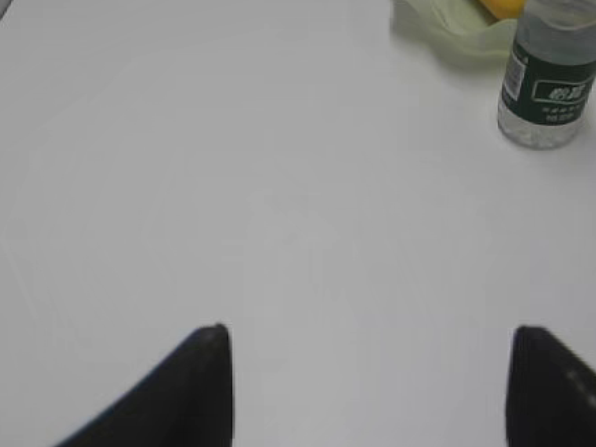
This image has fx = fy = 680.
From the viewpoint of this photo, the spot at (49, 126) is 50cm away.
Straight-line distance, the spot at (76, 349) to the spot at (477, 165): 28cm.
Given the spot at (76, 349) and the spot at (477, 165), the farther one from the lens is the spot at (477, 165).
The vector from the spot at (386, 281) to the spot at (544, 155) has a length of 16cm.
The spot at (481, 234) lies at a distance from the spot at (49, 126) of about 31cm.
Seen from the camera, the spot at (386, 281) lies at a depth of 40cm.
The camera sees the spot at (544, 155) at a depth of 46cm.
